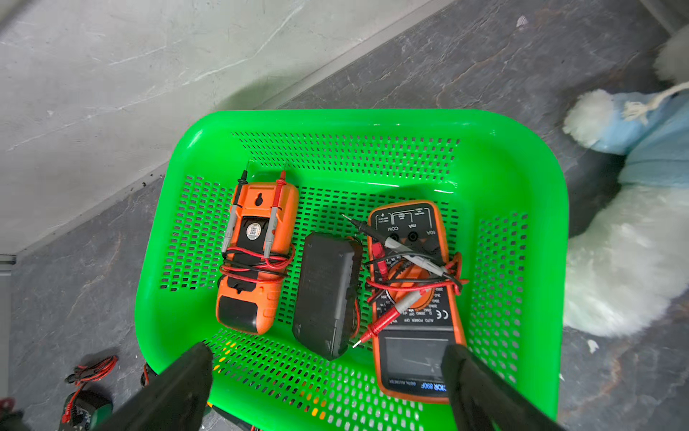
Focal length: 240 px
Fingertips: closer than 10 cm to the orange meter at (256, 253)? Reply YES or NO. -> NO.
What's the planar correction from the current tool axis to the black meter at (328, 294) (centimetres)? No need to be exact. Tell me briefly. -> Shift 1 cm left and 9 cm down.
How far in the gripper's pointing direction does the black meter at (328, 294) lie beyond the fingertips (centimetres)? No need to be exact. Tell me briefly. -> 13 cm from the fingertips.
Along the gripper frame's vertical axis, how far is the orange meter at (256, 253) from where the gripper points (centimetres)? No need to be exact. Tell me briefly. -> It's 7 cm down in the gripper's frame.
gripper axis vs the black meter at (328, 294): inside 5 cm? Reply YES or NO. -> NO.
